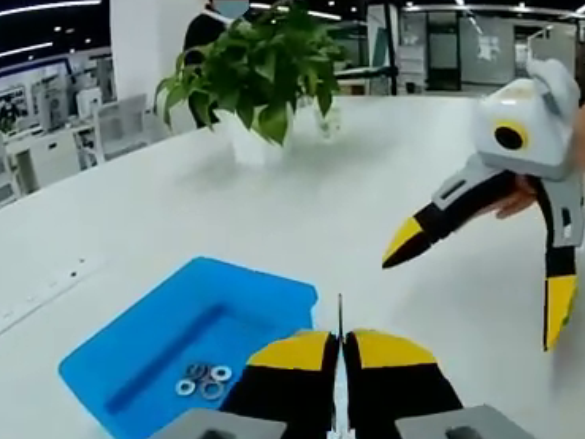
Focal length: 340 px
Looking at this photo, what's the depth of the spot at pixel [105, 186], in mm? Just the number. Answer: 709
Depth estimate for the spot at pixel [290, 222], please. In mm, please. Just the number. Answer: 453
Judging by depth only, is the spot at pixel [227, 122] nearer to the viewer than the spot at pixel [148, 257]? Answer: No
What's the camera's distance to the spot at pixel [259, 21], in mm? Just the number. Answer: 607
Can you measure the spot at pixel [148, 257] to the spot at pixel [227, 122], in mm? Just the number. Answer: 387
